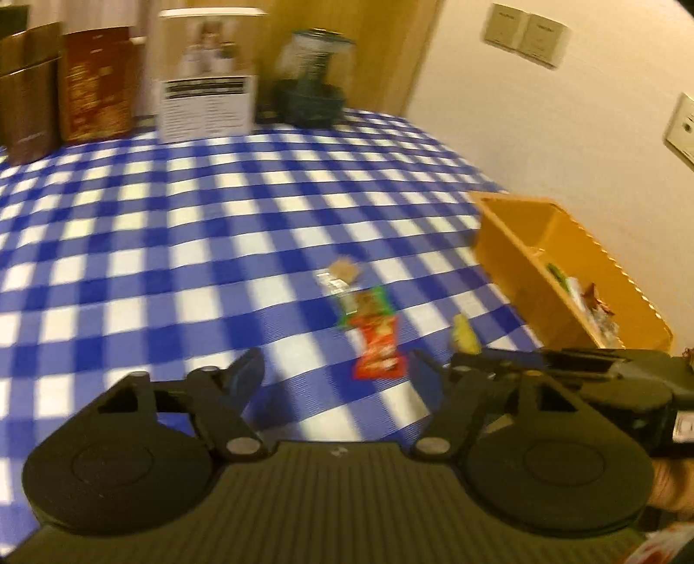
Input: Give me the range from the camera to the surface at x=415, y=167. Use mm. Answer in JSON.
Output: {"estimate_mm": 481}
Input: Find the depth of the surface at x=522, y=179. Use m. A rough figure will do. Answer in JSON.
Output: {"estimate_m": 0.48}
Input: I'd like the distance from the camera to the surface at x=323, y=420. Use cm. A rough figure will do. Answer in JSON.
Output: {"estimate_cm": 18}
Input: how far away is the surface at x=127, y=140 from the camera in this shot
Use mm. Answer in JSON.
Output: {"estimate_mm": 362}
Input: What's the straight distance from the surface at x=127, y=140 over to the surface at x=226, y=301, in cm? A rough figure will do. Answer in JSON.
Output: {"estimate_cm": 33}
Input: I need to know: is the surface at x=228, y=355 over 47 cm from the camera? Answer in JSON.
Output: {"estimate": false}
